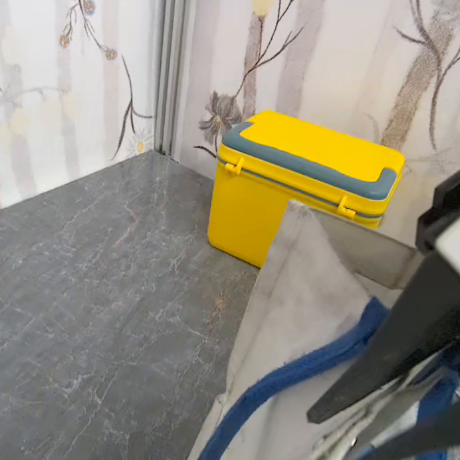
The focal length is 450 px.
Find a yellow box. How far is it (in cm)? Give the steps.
Position in the image: (282, 158)
Opposite edges: (216, 173), (378, 224)
Size in pixels = sqrt((378 - 216)^2 + (224 - 173)^2) = 170 px
True size: about 19.1 cm
Distance = focal length * true size / size in pixels = 450 * 19.1 / 170 = 50.6 cm
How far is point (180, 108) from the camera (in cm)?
81.7
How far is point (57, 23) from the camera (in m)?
0.62
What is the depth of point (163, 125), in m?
0.83
